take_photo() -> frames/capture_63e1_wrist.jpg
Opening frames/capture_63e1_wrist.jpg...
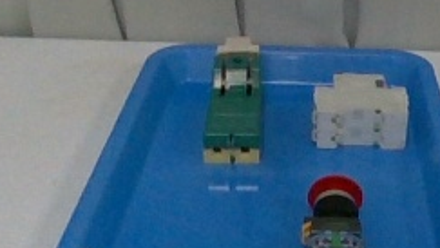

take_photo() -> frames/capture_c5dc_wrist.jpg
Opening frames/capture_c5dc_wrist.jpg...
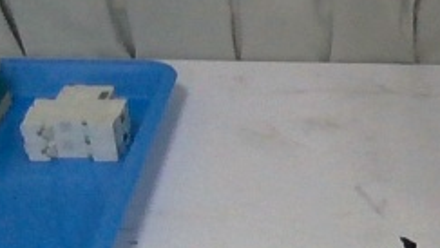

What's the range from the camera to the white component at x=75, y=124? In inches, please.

I'd say 22.1in.

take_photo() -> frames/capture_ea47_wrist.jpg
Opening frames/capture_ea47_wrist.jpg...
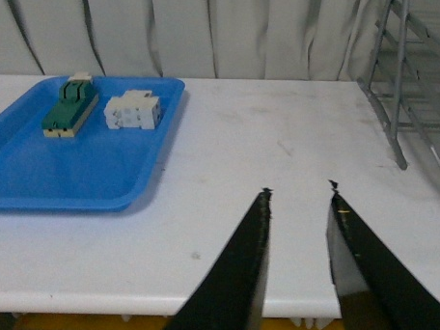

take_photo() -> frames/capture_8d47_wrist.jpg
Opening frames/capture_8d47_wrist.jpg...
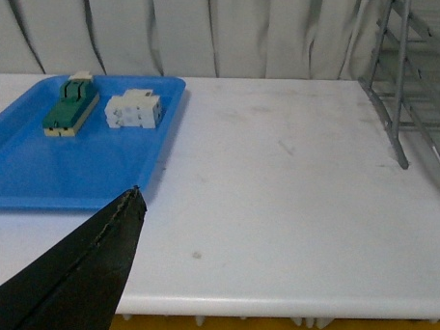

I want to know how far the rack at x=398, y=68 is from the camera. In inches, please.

That's 21.2in.

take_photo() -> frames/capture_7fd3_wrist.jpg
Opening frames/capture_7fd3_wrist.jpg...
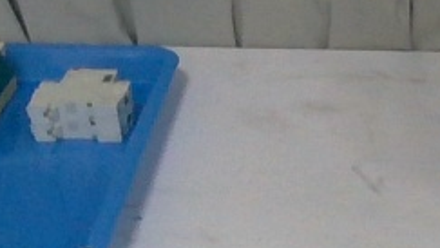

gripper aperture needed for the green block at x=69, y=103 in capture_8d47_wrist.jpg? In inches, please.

Close to 2.0in.

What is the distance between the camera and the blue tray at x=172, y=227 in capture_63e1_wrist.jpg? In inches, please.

The blue tray at x=172, y=227 in capture_63e1_wrist.jpg sits about 19.8in away.

